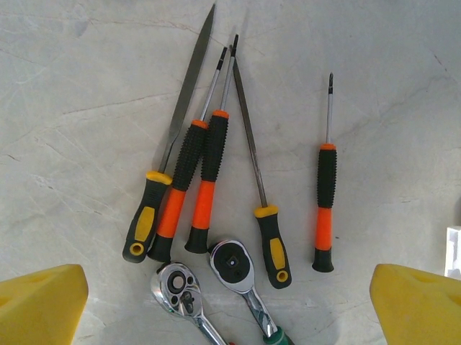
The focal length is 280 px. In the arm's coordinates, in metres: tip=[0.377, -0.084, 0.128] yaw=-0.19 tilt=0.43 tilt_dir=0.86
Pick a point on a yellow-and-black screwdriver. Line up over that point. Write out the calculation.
Yellow-and-black screwdriver: pixel (274, 251)
Where the gripper would land: (194, 215)
Gap right in the image ≈ 0.054 m
Gap up in the image ≈ -0.028 m
Image right, in the arm's axes = (cos(yaw), sin(yaw)) = (cos(-0.19), sin(-0.19)) = (0.982, -0.189)
Image up, in the arm's axes = (-sin(yaw), cos(yaw)) = (0.189, 0.982)
Move = gap right · image right + gap up · image up = 0.054 · (0.982, -0.189) + (-0.028) · (0.189, 0.982) = (0.048, -0.038) m
New position = tip + move = (0.377, -0.084) + (0.048, -0.038) = (0.425, -0.122) m
Length of the move = √(0.048² + (-0.038)²) = 0.061 m
Lined up to begin with (within 0.02 m)? 0.061 ≥ 0.02, so no
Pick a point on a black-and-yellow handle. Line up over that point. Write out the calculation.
Black-and-yellow handle: pixel (141, 230)
Where the gripper would land: (194, 215)
Gap right in the image ≈ -0.034 m
Gap up in the image ≈ -0.007 m
Image right, in the arm's axes = (cos(yaw), sin(yaw)) = (cos(-0.19), sin(-0.19)) = (0.982, -0.189)
Image up, in the arm's axes = (-sin(yaw), cos(yaw)) = (0.189, 0.982)
Move = gap right · image right + gap up · image up = -0.034 · (0.982, -0.189) + (-0.007) · (0.189, 0.982) = (-0.035, 0.000) m
New position = tip + move = (0.377, -0.084) + (-0.035, 0.000) = (0.342, -0.084) m
Length of the move = √((-0.035)² + 0.000²) = 0.035 m
Lined up to begin with (within 0.02 m)? 0.035 ≥ 0.02, so no
